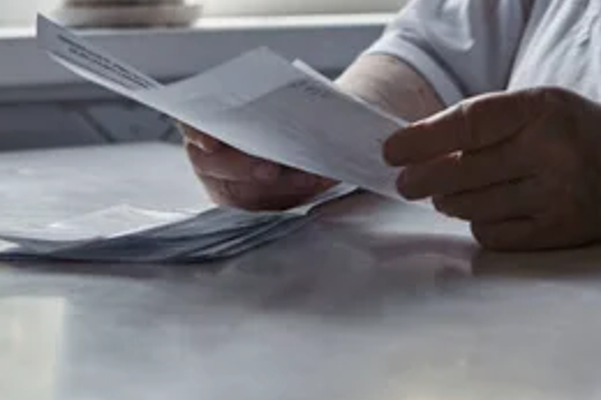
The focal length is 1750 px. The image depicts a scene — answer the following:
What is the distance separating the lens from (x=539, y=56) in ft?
4.92

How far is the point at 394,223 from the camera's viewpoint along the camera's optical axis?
3.87 feet

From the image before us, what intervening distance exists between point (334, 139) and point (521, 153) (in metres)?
0.12

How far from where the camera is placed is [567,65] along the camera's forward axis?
1456mm

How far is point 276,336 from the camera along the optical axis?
2.61ft

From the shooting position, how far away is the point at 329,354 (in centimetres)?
75

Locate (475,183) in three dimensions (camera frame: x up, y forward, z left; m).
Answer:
(0.01, 1.04, -0.10)

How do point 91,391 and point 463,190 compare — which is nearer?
point 91,391

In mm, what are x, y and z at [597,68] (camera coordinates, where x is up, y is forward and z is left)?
(107, 1424, -241)

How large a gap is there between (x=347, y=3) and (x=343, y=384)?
1.48 meters

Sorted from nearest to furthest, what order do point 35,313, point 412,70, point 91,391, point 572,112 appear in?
point 91,391, point 35,313, point 572,112, point 412,70

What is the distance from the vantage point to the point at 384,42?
1616 millimetres

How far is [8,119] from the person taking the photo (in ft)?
5.93

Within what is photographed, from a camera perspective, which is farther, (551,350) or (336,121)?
(336,121)

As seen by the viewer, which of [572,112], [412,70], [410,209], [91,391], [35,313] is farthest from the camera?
[412,70]

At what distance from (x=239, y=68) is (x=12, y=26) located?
985 millimetres

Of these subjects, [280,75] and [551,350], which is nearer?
[551,350]

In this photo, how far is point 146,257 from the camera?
1014mm

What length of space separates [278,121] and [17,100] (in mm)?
782

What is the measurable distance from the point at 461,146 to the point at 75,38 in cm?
25

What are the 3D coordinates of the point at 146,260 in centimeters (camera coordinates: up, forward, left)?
(-3, 101, 9)

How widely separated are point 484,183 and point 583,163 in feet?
0.20

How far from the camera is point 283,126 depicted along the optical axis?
1.08 metres
